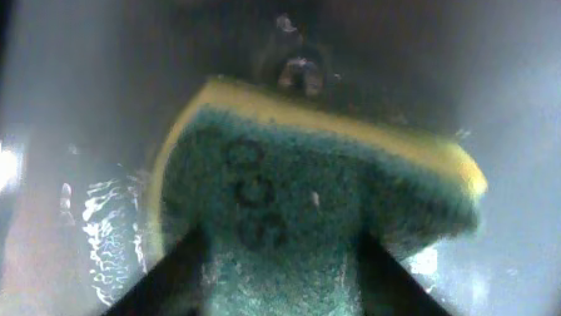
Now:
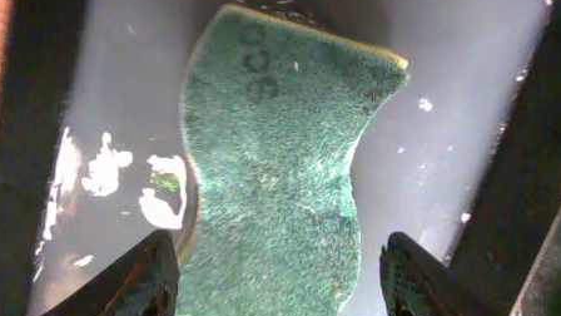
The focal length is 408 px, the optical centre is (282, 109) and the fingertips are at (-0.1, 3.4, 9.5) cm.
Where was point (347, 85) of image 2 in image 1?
[389, 220]
